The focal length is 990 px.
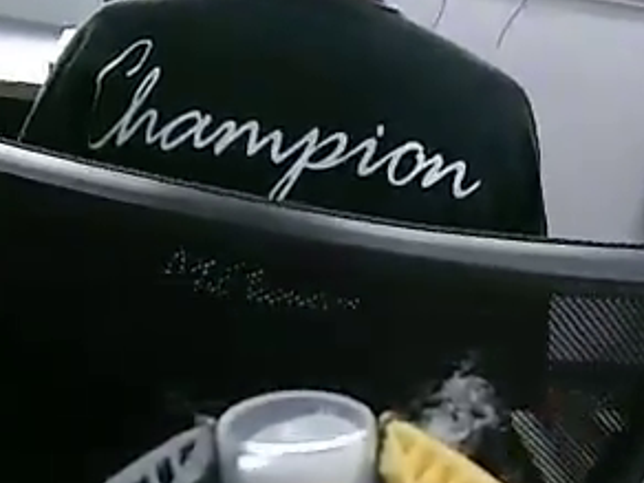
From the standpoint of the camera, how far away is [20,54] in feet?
5.161

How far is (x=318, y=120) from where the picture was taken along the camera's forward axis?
2.392 ft

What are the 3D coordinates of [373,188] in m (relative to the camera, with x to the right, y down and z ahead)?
(0.038, -0.039, 0.727)

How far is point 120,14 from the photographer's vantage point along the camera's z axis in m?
0.759

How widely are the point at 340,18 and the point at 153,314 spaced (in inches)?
13.95

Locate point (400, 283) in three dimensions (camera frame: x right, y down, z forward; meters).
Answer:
(0.038, 0.020, 0.480)

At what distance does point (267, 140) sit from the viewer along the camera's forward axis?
2.348 ft

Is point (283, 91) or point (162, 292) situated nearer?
point (162, 292)

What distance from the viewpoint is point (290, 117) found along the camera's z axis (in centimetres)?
72.5

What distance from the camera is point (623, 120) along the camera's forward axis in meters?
2.225

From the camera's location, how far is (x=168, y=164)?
0.703 m

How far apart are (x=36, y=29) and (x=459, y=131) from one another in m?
1.258

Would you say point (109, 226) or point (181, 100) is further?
point (181, 100)

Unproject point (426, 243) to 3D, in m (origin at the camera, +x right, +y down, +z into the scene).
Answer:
(0.049, 0.001, 0.464)

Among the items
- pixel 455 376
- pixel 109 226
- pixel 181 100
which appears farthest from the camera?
pixel 181 100

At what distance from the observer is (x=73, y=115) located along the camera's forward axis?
730 mm

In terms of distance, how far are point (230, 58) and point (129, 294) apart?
0.293 meters

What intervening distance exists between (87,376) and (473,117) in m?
0.381

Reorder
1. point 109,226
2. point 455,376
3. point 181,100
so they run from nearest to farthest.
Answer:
point 109,226, point 455,376, point 181,100

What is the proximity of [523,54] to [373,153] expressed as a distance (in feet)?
4.926

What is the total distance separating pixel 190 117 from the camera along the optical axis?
0.714 meters

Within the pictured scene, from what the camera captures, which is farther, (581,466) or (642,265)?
(581,466)

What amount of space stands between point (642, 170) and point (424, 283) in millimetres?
1935
